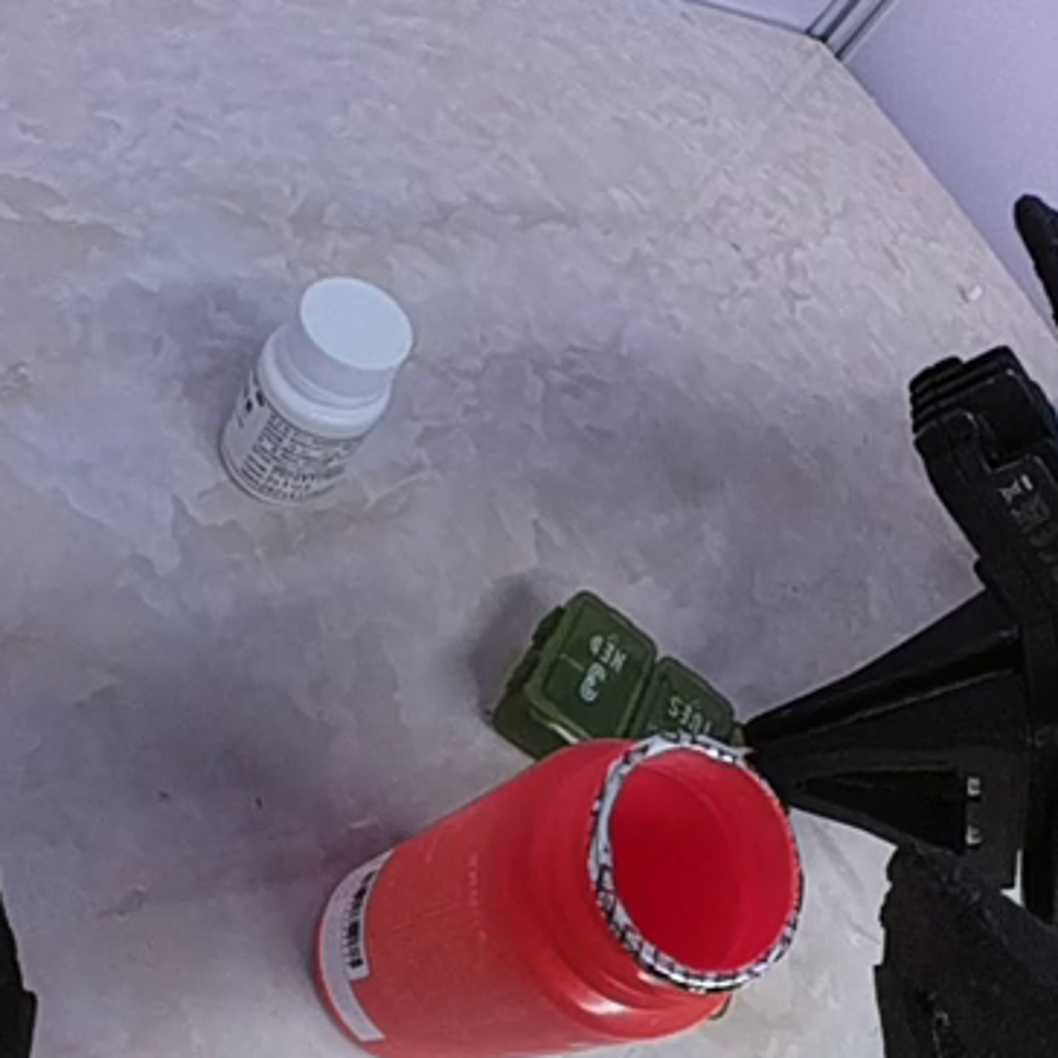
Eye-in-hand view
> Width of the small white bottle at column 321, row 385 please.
1.3 inches.
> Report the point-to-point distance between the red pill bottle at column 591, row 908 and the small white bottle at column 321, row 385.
5.5 inches.
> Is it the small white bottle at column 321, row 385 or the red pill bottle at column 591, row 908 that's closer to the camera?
The red pill bottle.
